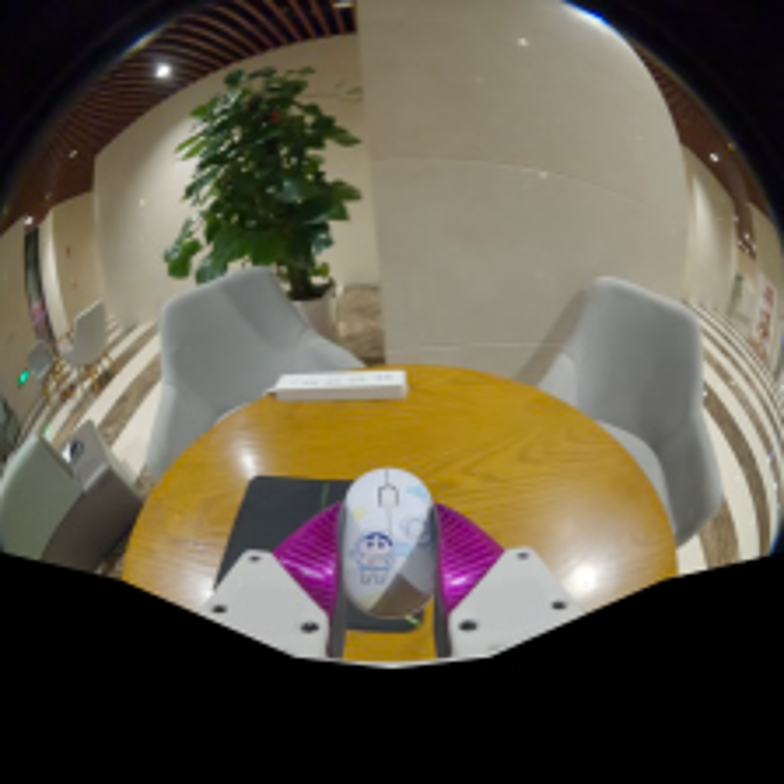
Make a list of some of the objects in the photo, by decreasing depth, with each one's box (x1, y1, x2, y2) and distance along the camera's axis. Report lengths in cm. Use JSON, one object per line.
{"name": "gray chair", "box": [147, 270, 364, 480], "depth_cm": 98.1}
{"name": "white power strip", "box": [270, 371, 410, 402], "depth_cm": 54.9}
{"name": "black mouse pad", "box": [217, 476, 424, 634], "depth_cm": 36.6}

